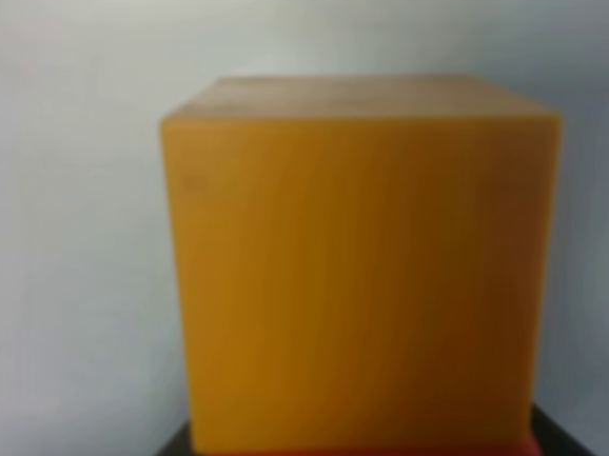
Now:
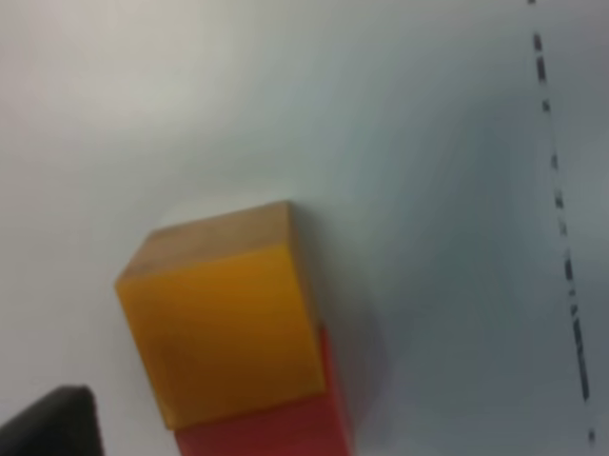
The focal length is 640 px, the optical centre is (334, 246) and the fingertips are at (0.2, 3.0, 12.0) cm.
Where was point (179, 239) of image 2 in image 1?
[287, 91]
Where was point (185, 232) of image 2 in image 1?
[295, 86]
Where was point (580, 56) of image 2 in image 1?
out of view
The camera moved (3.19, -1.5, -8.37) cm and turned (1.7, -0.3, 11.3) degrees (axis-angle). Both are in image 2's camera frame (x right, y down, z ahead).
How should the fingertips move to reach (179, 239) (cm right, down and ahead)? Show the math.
Match in image 1: (287, 91)
Lens distortion: small
Without the rotation = (287, 91) rotated by (-1.7, 0.3, -11.3) degrees = (263, 123)
Shift in y = 123 - 239 = -116 px
Pixels from centre = 123 - 246 = -123 px
Depth = (focal length · move down - pixels from centre · move ahead) / shift = (640 · (-1.5) - (-123) · (-8.37)) / (-116) = (-960 - 1029.51) / (-116) = -1989.51 / (-116) = 17.2 cm
Right of the camera = (x - centre x) · depth / focal length = (179 - 334) · 17.2 / 640 = -4.2 cm
Down from the camera = (y - centre y) · depth / focal length = (239 - 246) · 17.2 / 640 = -0.2 cm
From the fingertips = (right, down, depth) - fingertips = (-4.2, -0.2, 17.2) - (0.2, 3.0, 12.0) = (-4.4, -3.2, 5.2) cm
Would closing now pinch that exact spot? no
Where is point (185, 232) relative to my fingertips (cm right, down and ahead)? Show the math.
Match in image 1: (295, 86)
Lens distortion: small
Without the rotation = (295, 86) rotated by (-1.7, 0.3, -11.3) degrees = (270, 116)
Shift in y = 116 - 232 = -116 px
Pixels from centre = 116 - 246 = -130 px
Depth = (focal length · move down - pixels from centre · move ahead) / shift = (640 · (-1.5) - (-130) · (-8.37)) / (-116) = (-960 - 1088.1) / (-116) = -2048.1 / (-116) = 17.7 cm
Right of the camera = (x - centre x) · depth / focal length = (185 - 334) · 17.7 / 640 = -4.1 cm
Down from the camera = (y - centre y) · depth / focal length = (232 - 246) · 17.7 / 640 = -0.4 cm
From the fingertips = (right, down, depth) - fingertips = (-4.1, -0.4, 17.7) - (0.2, 3.0, 12.0) = (-4.3, -3.4, 5.7) cm
Would closing now pinch that exact spot? no
